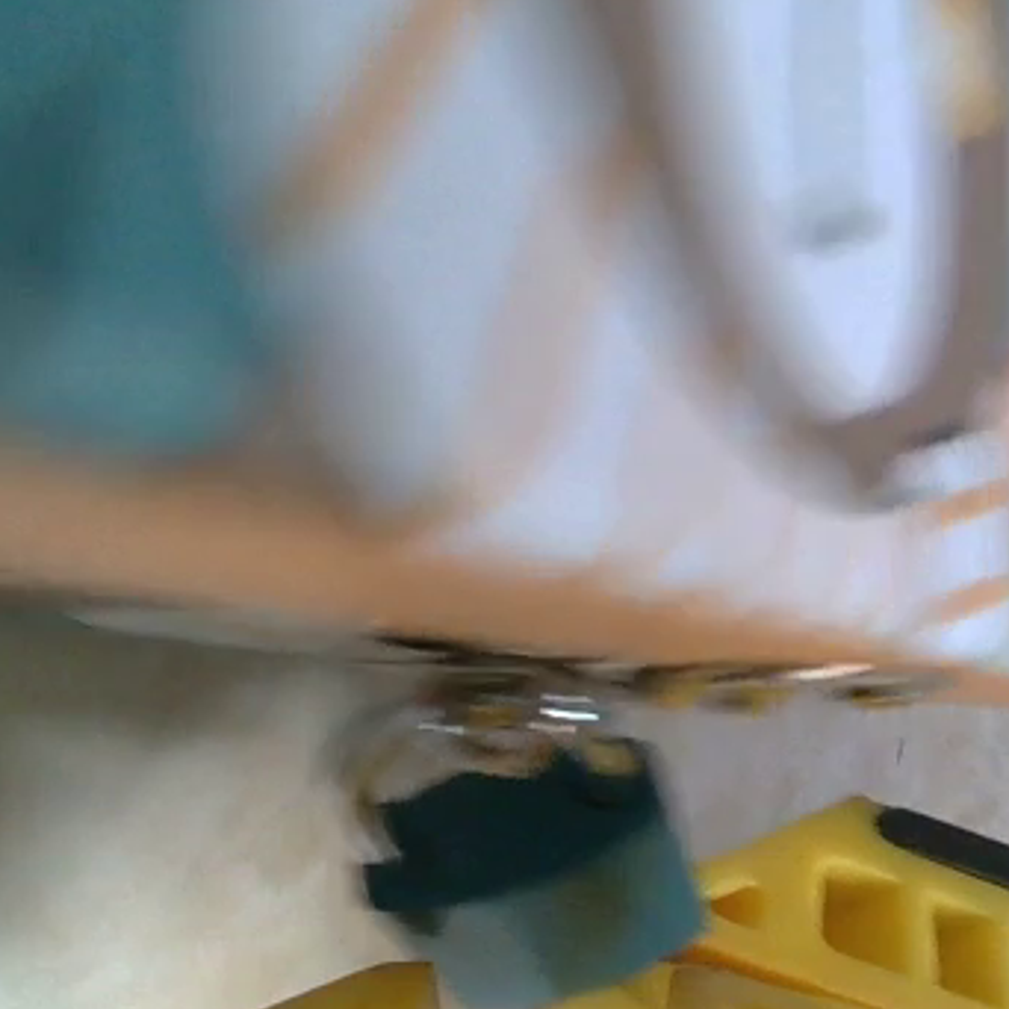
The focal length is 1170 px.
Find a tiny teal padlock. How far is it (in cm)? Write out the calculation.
Pixel: (541, 889)
Edge pixels: (398, 925), (670, 834)
Apparent span = sqrt((670 - 398)**2 + (925 - 834)**2) = 287 px
True span ~ 2.2 cm
Distance from the camera = focal length * true span / apparent span = 1170 * 2.2 / 287 = 9.0 cm
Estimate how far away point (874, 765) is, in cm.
27.1
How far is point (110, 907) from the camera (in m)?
0.112
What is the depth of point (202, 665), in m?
0.118
